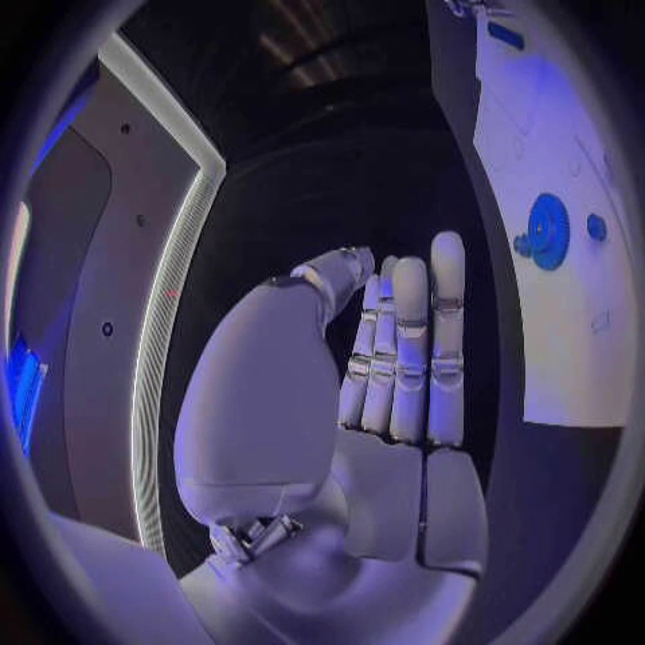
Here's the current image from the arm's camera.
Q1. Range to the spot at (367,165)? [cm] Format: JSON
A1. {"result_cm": 68.8}

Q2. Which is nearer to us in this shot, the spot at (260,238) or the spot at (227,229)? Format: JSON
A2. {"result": "spot at (260,238)"}

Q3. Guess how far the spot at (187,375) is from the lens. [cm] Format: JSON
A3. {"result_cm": 91.1}

